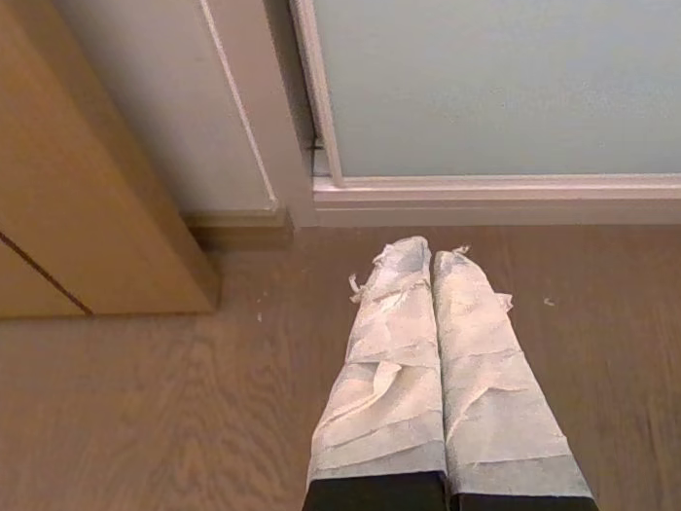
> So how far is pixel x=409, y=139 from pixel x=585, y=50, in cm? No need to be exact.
About 21 centimeters apart.
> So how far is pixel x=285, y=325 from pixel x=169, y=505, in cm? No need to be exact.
About 25 centimeters apart.
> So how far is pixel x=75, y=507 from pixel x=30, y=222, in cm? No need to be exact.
About 34 centimeters apart.
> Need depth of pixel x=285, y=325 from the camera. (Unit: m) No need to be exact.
That's 0.79 meters.
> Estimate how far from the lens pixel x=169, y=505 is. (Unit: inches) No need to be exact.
28 inches.
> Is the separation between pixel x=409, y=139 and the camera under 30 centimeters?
No
